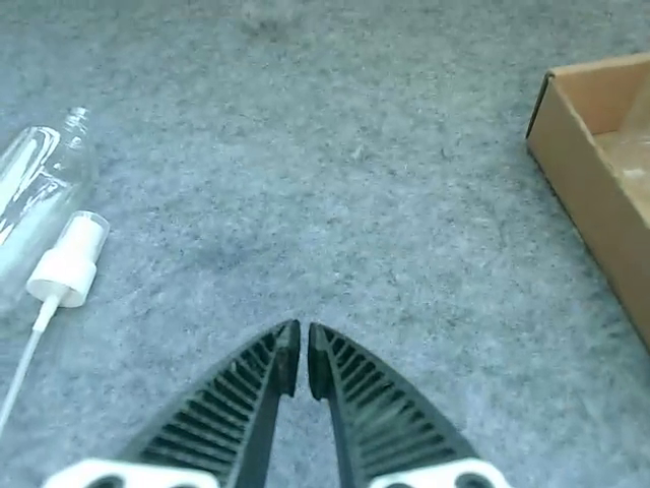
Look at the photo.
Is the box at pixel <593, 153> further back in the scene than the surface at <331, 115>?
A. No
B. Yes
A
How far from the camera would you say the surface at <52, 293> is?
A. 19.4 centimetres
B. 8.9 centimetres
A
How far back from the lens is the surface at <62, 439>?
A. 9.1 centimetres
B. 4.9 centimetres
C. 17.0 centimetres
C
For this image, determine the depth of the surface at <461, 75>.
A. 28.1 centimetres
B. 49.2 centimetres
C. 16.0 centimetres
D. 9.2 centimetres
A
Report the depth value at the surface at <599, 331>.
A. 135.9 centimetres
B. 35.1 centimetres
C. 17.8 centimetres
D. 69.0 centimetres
C
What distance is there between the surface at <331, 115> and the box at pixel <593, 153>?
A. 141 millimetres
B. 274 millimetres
A
